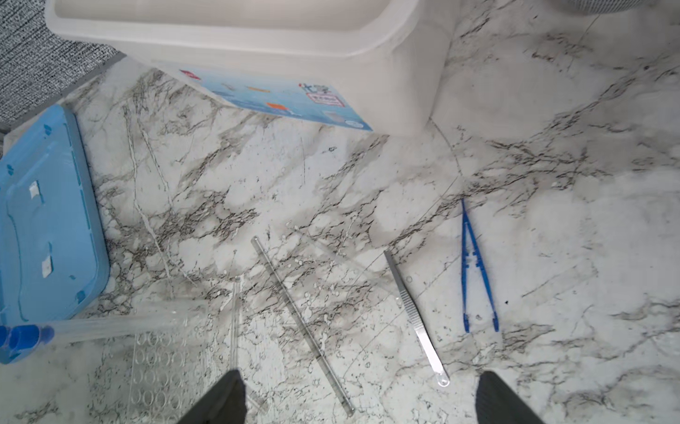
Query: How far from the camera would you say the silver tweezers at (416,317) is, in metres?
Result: 0.271 metres
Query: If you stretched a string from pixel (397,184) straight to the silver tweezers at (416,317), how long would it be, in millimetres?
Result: 119 millimetres
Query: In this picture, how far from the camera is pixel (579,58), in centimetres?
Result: 25.7 centimetres
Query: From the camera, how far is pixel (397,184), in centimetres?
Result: 30.7 centimetres
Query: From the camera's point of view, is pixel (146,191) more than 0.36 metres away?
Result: yes
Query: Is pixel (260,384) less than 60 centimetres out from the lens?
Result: yes
